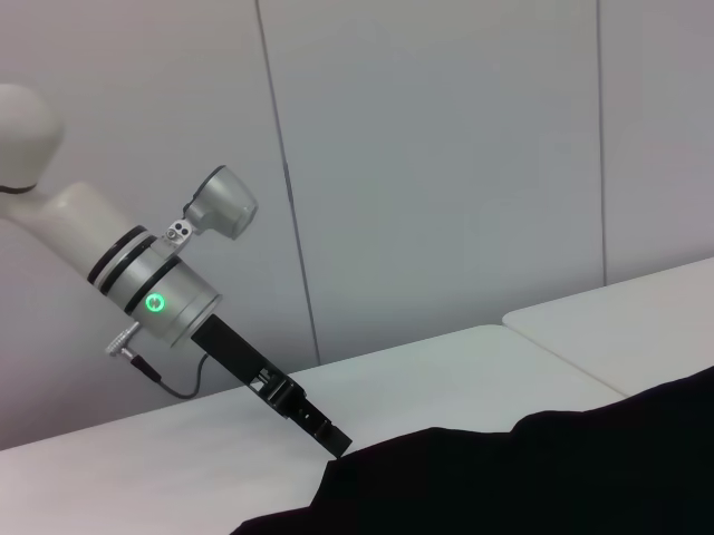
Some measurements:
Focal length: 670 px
the point at <327, 47> further than 200 cm from cam
nope
What's the distance from my viewpoint to the point at <334, 73>?
73.0 cm
Which is more close to camera, the point at <567, 86> or the point at <581, 430>?
the point at <581, 430>
Please report the distance between the lens and the point at <106, 282>.
45.6 cm
how much deeper in the frame is the point at <524, 294> than the point at <259, 188>
11.5 cm
